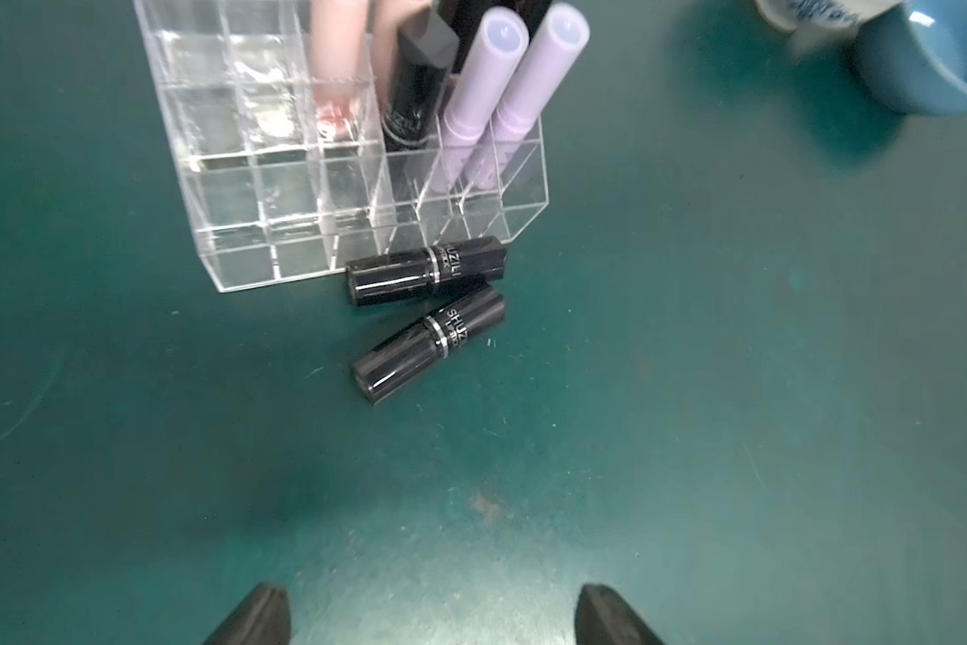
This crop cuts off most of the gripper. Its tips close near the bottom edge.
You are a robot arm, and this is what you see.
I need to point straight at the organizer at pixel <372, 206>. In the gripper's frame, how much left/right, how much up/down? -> left: 2.8cm, then up: 5.6cm
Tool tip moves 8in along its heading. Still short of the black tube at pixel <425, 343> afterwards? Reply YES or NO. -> NO
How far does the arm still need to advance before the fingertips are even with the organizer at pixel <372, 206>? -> 14.9cm
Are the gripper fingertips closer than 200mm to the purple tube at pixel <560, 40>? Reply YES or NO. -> YES
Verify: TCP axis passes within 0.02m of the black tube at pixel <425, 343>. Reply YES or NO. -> YES
